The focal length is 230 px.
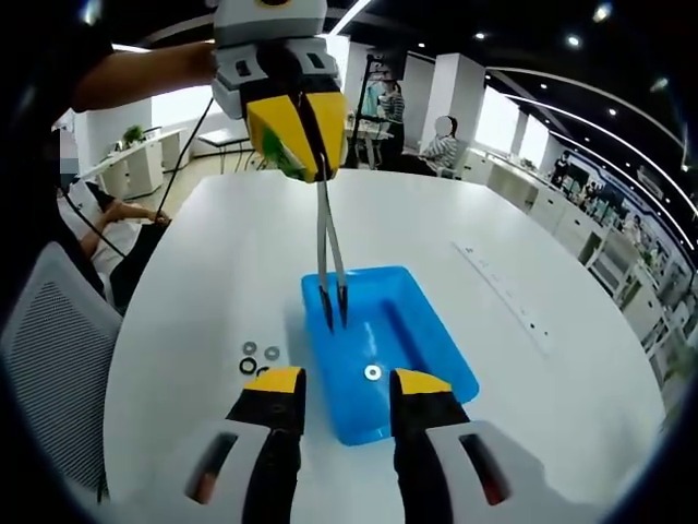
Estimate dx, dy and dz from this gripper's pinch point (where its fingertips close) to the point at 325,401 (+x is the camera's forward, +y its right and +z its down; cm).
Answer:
(5.9, -2.6, 6.1)

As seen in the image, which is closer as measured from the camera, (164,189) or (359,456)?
(359,456)

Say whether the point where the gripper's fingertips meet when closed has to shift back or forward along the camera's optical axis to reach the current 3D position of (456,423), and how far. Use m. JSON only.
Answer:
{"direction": "back", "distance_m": 0.066}

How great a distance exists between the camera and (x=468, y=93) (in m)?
2.837

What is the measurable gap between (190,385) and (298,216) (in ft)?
1.154

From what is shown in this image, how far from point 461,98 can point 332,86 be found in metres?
4.475

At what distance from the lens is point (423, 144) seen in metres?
3.536

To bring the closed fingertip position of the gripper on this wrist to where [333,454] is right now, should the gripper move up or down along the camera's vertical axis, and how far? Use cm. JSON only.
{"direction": "down", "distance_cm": 9.5}

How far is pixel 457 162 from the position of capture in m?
1.992

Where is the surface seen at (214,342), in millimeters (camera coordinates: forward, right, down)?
(210, -147, 82)

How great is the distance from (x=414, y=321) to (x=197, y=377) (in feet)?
0.782

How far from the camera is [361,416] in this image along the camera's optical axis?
0.175 metres

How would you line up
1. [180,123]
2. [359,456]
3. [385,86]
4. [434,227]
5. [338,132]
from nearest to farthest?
1. [338,132]
2. [359,456]
3. [434,227]
4. [385,86]
5. [180,123]

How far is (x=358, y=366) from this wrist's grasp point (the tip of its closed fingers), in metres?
0.097

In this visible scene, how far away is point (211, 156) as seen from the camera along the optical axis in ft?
11.442

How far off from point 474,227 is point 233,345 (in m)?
0.564

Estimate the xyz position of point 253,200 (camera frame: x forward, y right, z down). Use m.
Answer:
(0.479, -0.220, -0.152)

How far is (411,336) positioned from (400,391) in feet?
0.560

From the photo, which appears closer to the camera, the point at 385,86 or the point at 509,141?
the point at 385,86

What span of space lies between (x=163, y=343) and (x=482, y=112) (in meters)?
5.291

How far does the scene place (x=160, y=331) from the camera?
0.199 m

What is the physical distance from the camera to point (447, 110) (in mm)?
3040

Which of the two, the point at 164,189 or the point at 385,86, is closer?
the point at 385,86

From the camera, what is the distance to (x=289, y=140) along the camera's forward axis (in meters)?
0.083

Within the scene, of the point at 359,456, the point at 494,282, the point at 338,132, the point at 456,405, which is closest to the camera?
the point at 456,405

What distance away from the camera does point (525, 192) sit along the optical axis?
8.095 feet

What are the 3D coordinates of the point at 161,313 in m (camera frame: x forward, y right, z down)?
(0.218, -0.240, 0.060)
